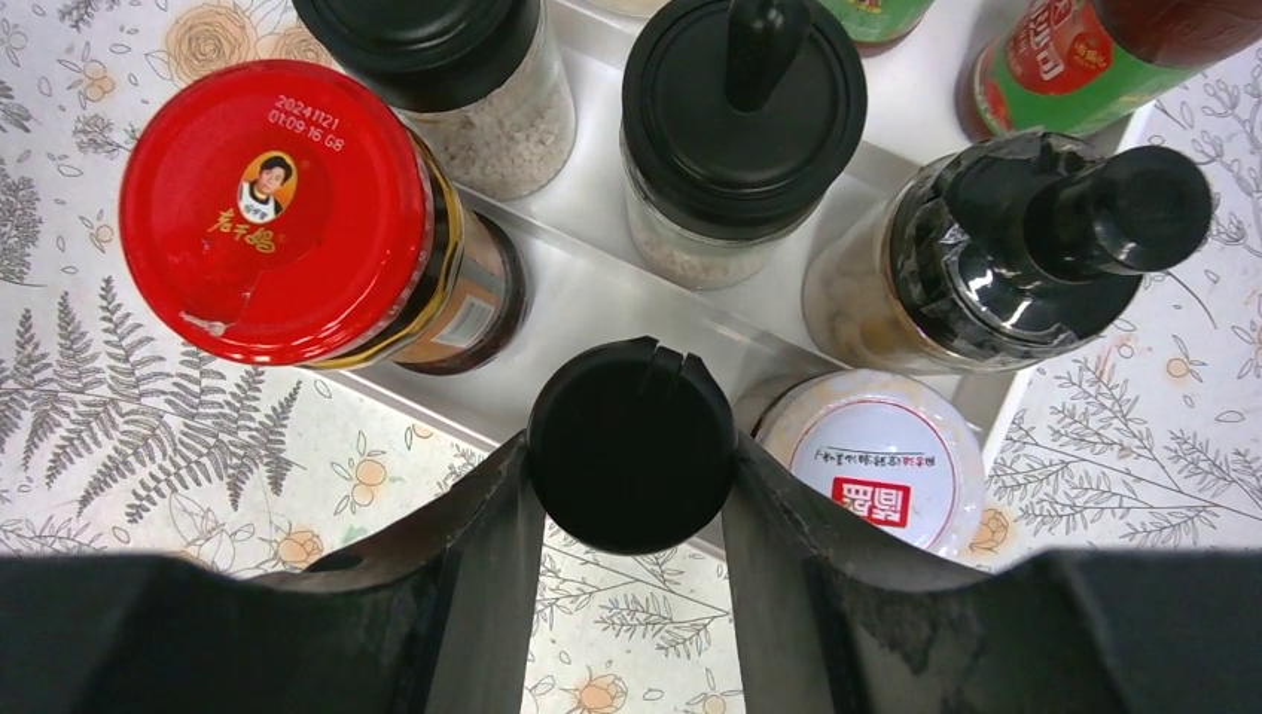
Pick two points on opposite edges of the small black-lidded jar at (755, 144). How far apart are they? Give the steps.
Real size ≈ 5.9 cm
Opposite edges: (622, 144), (857, 144)
Size in the image = 857 - 622 = 235 px
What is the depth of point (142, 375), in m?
0.272
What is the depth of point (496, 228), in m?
0.240
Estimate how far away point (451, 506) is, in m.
0.098
